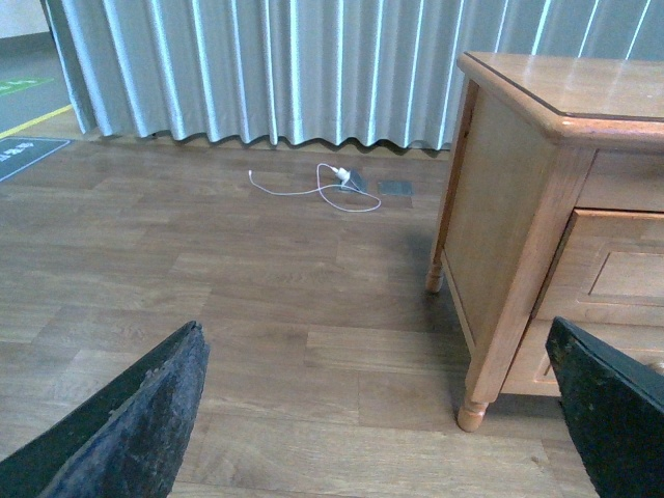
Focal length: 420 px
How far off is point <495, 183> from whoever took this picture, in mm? 567
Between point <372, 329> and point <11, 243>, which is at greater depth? point <11, 243>
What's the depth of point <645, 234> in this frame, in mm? 442
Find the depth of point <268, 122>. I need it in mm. 1684
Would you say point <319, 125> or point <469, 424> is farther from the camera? point <319, 125>
